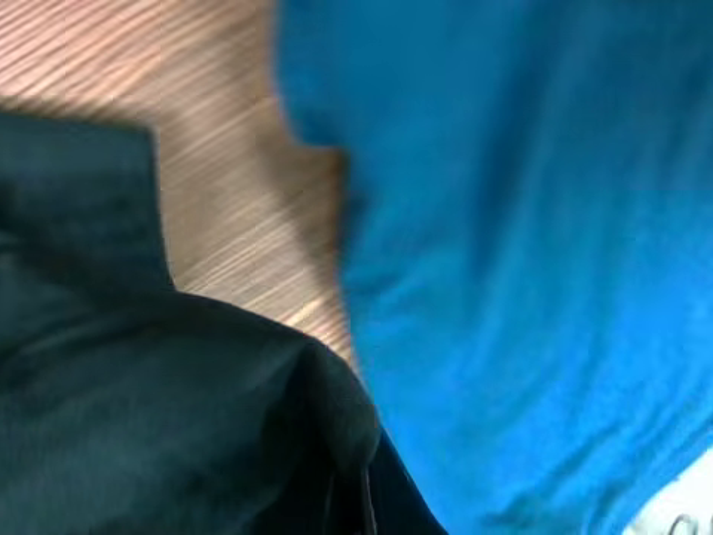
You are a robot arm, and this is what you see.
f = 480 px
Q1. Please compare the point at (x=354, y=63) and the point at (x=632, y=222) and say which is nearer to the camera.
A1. point at (x=354, y=63)

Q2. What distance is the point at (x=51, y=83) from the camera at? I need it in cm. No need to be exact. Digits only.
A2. 18

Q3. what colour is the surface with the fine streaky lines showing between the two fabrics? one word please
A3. brown

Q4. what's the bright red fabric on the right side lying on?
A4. the fabric on the right is blue, not red; it's on a brown, wood-look surface

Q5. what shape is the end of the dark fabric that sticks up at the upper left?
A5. roughly rectangular, with a squared-off corner

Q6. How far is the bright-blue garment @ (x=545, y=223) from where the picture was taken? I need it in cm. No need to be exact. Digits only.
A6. 27

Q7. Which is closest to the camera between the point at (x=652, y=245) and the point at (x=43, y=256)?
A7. point at (x=43, y=256)

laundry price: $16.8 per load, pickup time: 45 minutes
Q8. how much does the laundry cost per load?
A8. $16.8 per load

